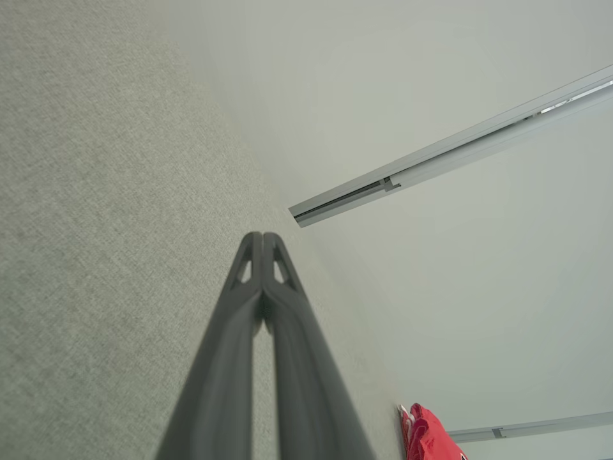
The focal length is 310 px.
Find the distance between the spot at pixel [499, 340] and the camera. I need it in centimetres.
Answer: Around 89.8 centimetres
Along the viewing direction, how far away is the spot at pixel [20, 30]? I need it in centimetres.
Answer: Around 15.3 centimetres
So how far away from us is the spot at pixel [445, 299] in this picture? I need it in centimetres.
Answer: Around 85.7 centimetres
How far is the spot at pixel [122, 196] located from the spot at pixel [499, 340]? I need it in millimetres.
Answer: Around 1010 millimetres
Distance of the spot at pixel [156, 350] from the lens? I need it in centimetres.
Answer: Around 16.4 centimetres
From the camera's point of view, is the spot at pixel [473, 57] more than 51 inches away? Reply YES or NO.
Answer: NO
